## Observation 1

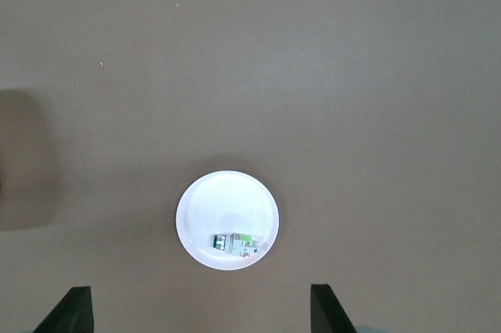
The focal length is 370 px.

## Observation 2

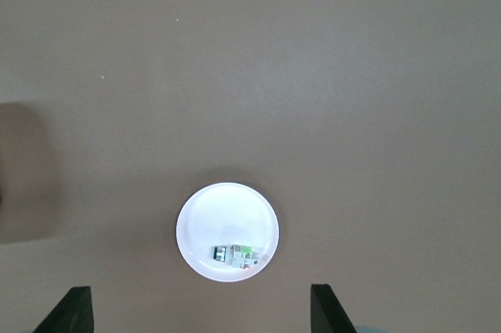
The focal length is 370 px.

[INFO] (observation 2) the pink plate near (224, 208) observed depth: 67.1cm
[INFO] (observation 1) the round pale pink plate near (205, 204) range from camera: 67.3cm
